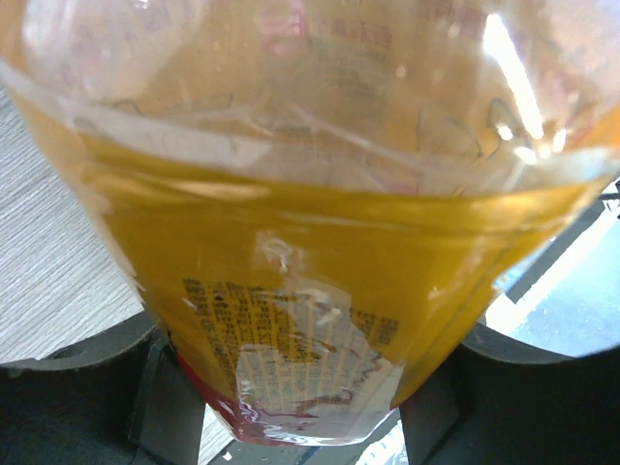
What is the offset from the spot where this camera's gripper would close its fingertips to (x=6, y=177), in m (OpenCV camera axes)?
(-0.176, -0.052, 0.072)

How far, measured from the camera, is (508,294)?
36.3 centimetres

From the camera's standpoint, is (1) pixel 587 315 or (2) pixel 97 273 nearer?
(2) pixel 97 273

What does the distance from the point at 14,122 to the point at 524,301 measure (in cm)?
43.3

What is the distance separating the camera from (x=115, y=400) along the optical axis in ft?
0.222

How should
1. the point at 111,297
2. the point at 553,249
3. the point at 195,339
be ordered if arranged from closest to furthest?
the point at 195,339 < the point at 111,297 < the point at 553,249

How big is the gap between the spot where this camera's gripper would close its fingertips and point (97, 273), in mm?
166

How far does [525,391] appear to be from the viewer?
5.1 cm

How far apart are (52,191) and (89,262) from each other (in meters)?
0.048

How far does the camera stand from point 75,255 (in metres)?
0.239

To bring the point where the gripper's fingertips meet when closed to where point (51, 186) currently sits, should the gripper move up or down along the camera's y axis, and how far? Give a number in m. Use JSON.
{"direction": "up", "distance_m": 0.048}

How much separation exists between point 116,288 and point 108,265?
16 millimetres

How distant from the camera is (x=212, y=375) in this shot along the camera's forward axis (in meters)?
0.081

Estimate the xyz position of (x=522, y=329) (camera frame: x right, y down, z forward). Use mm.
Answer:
(212, 95, 378)

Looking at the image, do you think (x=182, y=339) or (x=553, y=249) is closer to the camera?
(x=182, y=339)

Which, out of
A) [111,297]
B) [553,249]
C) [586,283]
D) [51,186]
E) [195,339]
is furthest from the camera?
[586,283]

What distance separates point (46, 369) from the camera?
0.052 metres

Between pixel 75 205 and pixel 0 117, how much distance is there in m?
0.061

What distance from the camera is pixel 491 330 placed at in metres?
0.088

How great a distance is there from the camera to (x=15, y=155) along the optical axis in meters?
0.221

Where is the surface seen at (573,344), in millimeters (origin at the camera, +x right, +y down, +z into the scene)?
(283, 119, 407)

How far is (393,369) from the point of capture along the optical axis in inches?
2.99

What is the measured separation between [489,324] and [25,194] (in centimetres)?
38.5

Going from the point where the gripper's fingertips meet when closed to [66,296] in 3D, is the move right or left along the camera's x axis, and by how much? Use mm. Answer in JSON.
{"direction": "left", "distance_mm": 153}

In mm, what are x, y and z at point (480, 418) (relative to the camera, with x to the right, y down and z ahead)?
(29, 32, 65)

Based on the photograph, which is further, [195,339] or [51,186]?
[51,186]
